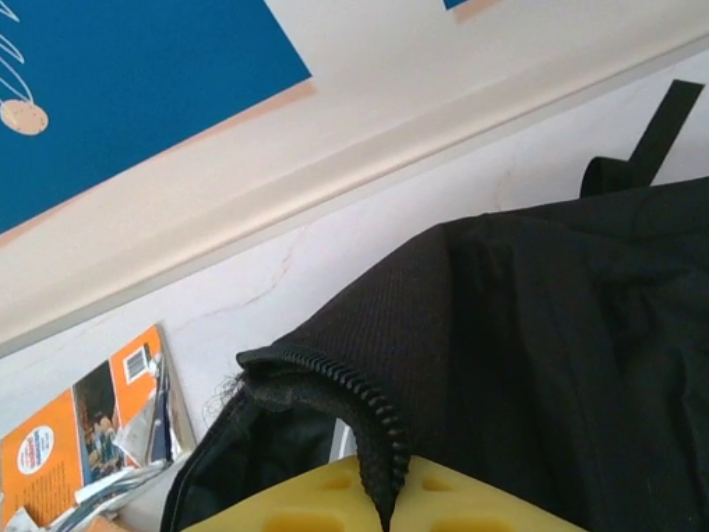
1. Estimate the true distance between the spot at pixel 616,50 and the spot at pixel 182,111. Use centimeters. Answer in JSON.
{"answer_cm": 40.0}
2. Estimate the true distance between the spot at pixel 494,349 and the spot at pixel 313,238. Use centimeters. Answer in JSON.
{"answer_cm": 28.0}
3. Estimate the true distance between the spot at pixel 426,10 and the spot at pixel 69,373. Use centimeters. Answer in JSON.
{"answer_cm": 53.1}
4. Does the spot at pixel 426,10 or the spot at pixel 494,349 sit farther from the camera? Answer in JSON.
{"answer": "spot at pixel 426,10"}
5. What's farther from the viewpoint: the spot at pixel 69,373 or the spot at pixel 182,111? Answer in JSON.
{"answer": "spot at pixel 69,373"}
